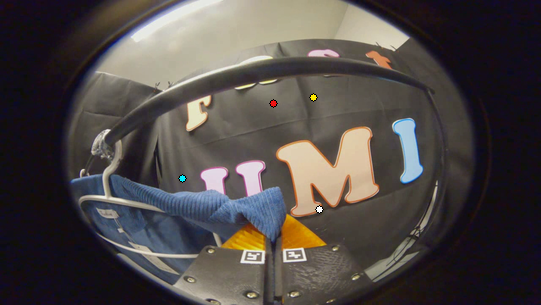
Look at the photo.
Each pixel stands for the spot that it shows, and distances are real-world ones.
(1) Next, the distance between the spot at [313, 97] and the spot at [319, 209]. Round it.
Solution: 18 in
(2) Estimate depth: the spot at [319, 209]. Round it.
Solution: 17 in
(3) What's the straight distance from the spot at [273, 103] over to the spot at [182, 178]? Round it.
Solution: 23 in
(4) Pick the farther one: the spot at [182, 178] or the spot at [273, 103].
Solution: the spot at [182, 178]
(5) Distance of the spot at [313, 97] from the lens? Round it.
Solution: 18 in
